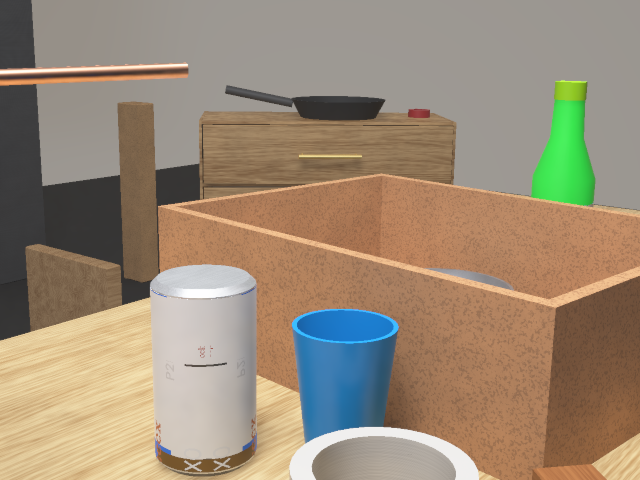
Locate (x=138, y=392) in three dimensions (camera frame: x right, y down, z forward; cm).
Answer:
(-14.0, 11.8, 67.1)

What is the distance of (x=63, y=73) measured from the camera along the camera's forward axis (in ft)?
1.228

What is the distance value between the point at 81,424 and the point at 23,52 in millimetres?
2970

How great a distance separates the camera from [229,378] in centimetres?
53.1

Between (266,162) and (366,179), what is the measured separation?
1155 mm

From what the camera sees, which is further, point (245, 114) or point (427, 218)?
point (245, 114)

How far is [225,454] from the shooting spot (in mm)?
541

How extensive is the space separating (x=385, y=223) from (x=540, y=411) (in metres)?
0.475

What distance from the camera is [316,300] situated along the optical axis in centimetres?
64.4

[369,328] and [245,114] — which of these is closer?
[369,328]

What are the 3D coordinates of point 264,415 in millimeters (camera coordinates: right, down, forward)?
(-40, 128, 633)

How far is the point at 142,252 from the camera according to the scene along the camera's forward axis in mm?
3403

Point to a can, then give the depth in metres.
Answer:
(204, 368), 0.524 metres

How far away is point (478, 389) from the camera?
54.8cm

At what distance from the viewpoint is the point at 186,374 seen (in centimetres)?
52.5

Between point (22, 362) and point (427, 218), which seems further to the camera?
point (427, 218)

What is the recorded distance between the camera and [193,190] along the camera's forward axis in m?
5.491

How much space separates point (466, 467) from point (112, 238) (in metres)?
3.865
